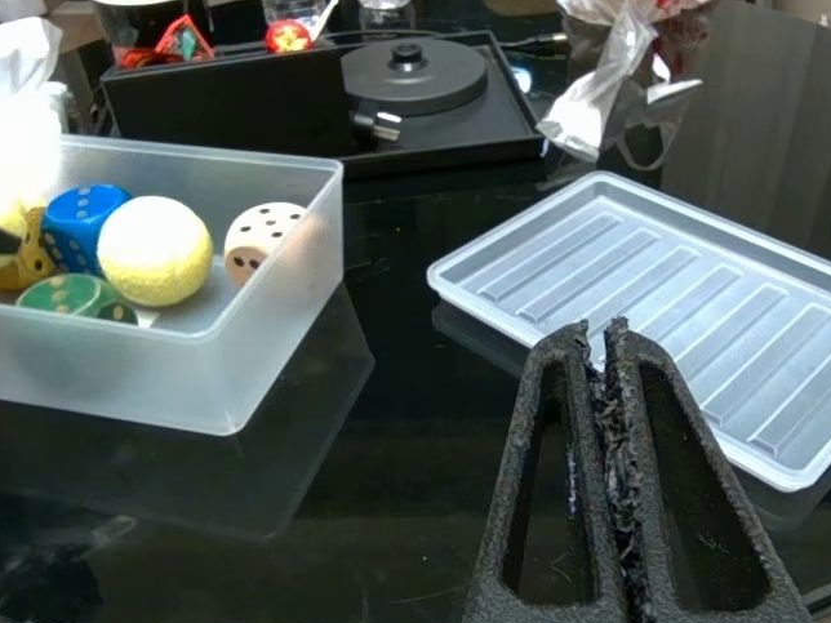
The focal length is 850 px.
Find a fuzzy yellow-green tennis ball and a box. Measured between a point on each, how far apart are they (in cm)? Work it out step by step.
Fuzzy yellow-green tennis ball: at (155, 249), depth ~ 47.7 cm
Box: at (178, 372), depth ~ 39.6 cm
Gap across the image ~ 8.4 cm
Depth gap = 47.7 - 39.6 = 8.1 cm
Distance = sqrt(gap across the image**2 + depth gap**2) = sqrt(8.4**2 + 8.1**2) = 11.7 cm
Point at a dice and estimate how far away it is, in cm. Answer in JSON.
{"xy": [75, 214], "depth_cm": 50.3}
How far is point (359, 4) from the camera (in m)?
0.92
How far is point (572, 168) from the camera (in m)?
0.64
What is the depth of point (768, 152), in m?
0.67
